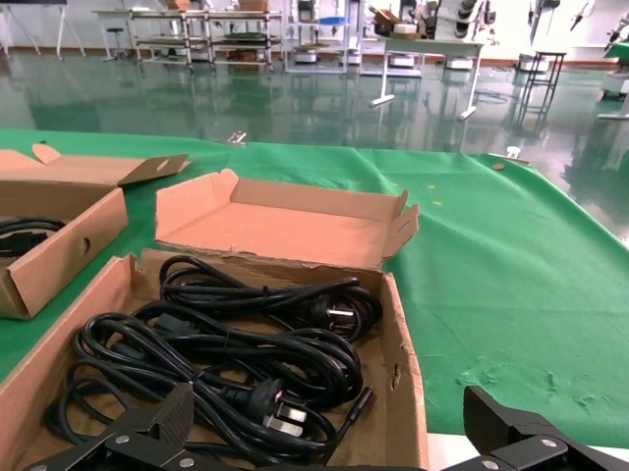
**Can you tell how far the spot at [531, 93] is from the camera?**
Approximately 360.2 cm.

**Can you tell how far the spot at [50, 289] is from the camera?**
Approximately 35.7 cm.

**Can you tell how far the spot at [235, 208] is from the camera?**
Approximately 51.3 cm.

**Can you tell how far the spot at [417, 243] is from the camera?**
Approximately 45.0 cm.

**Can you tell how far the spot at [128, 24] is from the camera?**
Approximately 450.4 cm.

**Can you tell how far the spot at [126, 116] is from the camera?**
Approximately 311.2 cm.

